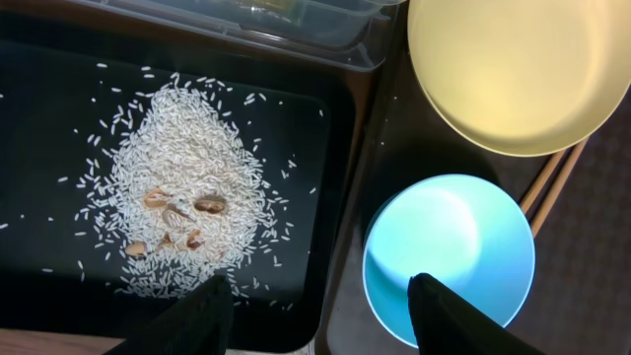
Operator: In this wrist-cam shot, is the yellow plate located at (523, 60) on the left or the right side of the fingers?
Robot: right
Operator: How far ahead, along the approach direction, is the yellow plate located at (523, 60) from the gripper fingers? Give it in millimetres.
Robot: 200 mm
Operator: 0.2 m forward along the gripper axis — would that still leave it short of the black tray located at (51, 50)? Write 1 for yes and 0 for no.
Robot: 0
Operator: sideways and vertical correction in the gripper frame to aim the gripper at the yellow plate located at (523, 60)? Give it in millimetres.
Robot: right: 165 mm and up: 45 mm
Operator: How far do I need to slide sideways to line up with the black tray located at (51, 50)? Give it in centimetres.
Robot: left: 18.4 cm
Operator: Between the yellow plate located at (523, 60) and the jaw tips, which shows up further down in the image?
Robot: the jaw tips
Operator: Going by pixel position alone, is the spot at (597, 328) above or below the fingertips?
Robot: below
